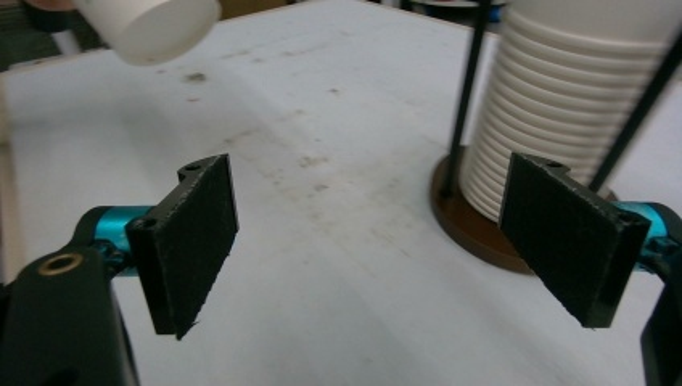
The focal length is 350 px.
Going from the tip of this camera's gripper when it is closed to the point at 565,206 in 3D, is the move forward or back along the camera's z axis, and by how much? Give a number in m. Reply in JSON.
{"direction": "back", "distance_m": 0.031}

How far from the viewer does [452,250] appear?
0.624 ft

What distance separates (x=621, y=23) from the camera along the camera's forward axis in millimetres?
113

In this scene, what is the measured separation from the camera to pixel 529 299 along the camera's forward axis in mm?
166

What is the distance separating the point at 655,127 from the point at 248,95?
348mm

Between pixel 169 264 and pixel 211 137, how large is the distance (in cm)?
23.6

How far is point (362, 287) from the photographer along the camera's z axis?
17.5cm

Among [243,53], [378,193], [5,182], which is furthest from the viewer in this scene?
[243,53]

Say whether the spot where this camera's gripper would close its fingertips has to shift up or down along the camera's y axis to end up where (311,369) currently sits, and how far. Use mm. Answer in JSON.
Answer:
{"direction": "down", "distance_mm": 68}

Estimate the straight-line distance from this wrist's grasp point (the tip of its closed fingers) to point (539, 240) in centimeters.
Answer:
4.9

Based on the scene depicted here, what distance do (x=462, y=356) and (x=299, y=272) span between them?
0.281 ft

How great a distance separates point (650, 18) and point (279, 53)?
374mm

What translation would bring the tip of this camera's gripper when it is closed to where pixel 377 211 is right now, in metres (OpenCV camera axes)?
(0.013, 0.005, 0.102)

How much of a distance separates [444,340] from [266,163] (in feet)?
0.549

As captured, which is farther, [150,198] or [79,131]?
[79,131]

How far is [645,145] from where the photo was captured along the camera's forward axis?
0.839 feet

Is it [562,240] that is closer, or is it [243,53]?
[562,240]

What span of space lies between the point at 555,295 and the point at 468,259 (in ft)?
0.332

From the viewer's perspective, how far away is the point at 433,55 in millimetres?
402

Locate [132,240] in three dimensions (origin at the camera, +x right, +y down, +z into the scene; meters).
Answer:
(-0.039, 0.009, 0.065)

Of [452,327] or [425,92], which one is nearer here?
[452,327]

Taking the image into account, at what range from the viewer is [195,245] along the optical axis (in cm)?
8.0

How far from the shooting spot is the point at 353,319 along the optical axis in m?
0.163

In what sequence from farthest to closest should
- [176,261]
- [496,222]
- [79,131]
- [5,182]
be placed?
[79,131]
[5,182]
[496,222]
[176,261]

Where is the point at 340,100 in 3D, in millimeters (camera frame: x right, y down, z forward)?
(-1, -85, 325)

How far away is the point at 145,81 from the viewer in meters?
0.378

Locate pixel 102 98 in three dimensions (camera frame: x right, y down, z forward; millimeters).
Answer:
(-240, -94, 348)
